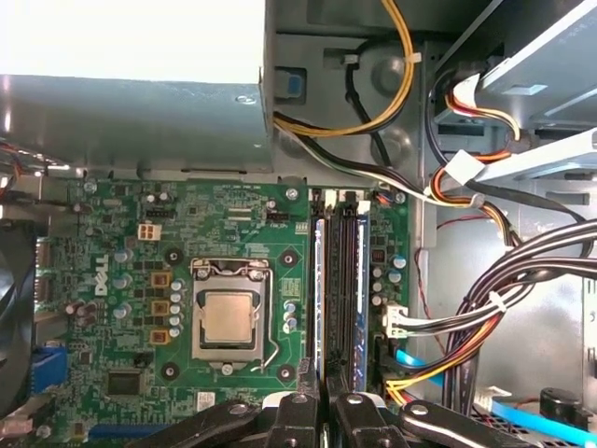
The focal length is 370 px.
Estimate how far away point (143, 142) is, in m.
0.179
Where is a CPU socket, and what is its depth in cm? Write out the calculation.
Pixel: (230, 287)
Edge pixels: (231, 259), (231, 364)
Apparent size = 364 - 259 = 105 px
Actual size: about 6.8 cm
Distance = focal length * actual size / apparent size = 370 * 6.8 / 105 = 24.0 cm
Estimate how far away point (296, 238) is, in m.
0.247
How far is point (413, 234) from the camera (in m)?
0.261
